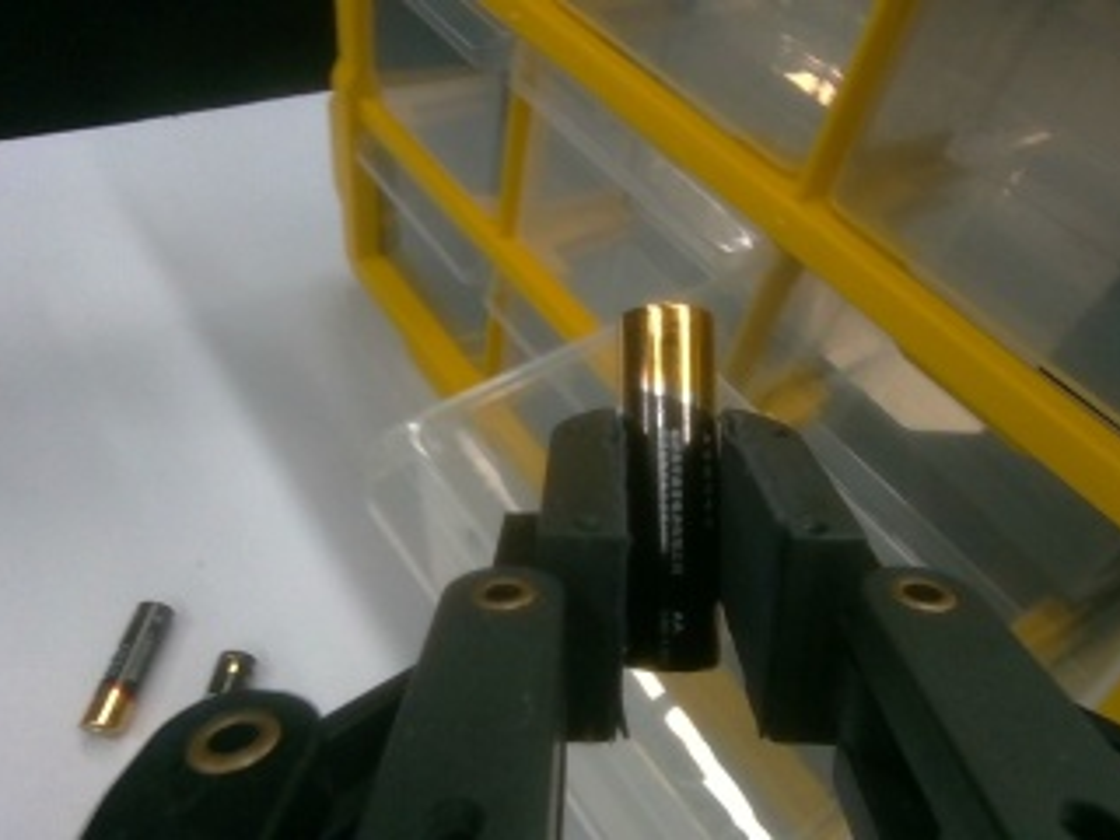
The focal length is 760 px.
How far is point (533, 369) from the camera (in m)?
0.165
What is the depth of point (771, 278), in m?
0.206
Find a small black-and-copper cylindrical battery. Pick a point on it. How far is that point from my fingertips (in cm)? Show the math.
Where the fingertips would meet: pixel (657, 464), depth ≈ 11.2 cm
Small black-and-copper cylindrical battery: pixel (666, 390), depth ≈ 9.9 cm
Ahead = object depth - fingertip depth = 9.9 - 11.2 = -1.3 cm
Right of the fingertips ≈ 0.0 cm
Down from the fingertips ≈ -1.0 cm
Straight-line distance = √(ahead² + right² + down²) = √((-1.3)² + 0.0² + (-1.0)²) = 1.6 cm
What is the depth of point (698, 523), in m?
0.094
